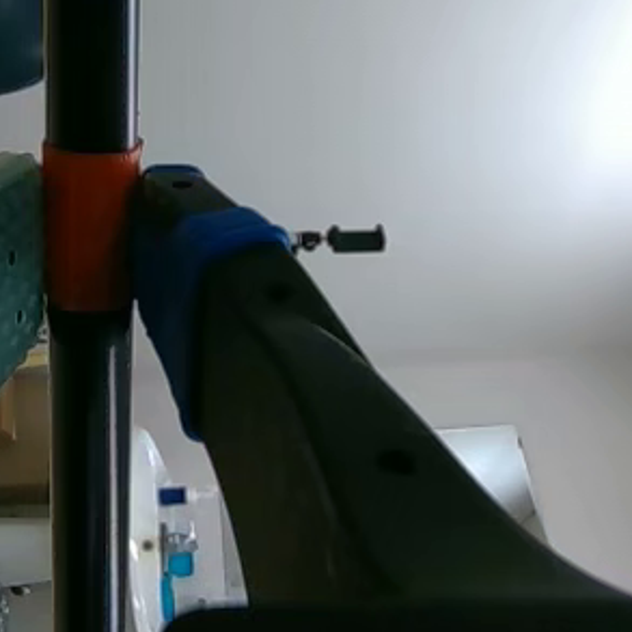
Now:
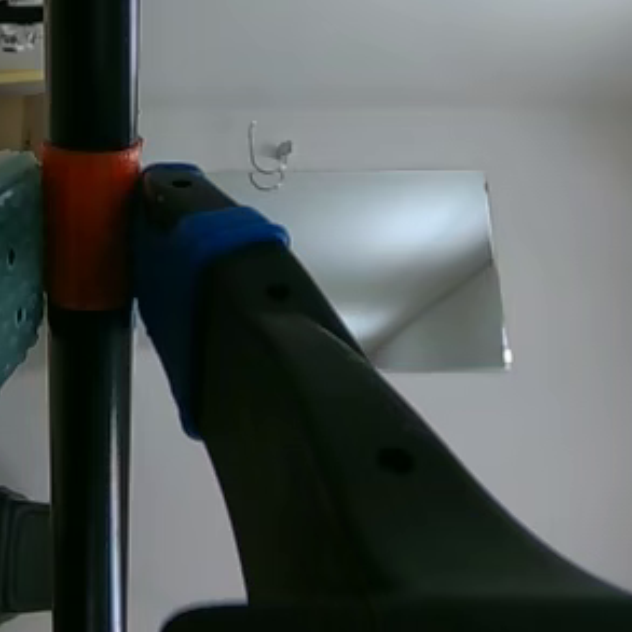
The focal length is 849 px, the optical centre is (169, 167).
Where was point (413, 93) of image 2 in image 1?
[432, 351]
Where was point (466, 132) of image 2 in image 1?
[490, 386]
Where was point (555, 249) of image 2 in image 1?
[600, 504]
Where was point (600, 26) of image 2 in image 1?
[603, 279]
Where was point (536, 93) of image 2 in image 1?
[552, 343]
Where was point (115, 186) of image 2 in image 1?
on the gripper
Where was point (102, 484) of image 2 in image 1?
on the gripper
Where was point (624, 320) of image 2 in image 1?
out of view
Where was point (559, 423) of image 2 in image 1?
out of view
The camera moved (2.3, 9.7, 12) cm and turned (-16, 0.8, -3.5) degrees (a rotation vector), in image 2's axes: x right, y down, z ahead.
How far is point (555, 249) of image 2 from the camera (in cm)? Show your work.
Same point in image 1: (600, 504)
Lens distortion: too large to triangulate
Depth by eye ≈ 241.8 cm
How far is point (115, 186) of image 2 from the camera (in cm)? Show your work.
Same point in image 1: it moves with the camera, so can't triangulate
Depth by eye ≈ 11.8 cm
